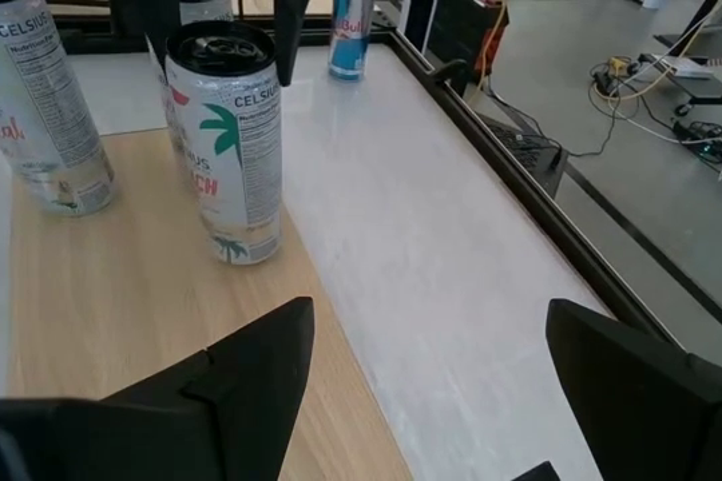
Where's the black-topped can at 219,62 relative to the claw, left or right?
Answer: left
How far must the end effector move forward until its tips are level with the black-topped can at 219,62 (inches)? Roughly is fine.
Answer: 6
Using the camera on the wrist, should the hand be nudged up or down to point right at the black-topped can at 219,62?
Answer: up
